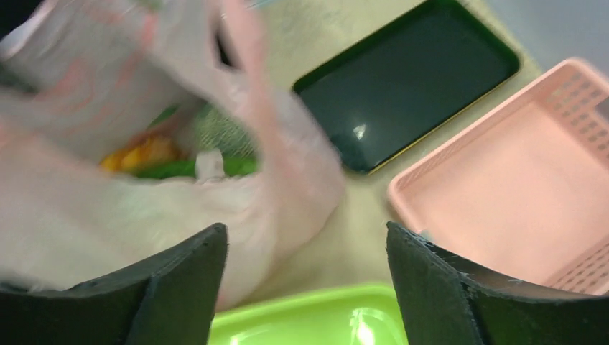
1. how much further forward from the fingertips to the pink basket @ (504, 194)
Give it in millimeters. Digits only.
184
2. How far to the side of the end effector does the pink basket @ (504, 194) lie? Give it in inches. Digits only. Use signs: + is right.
10.3
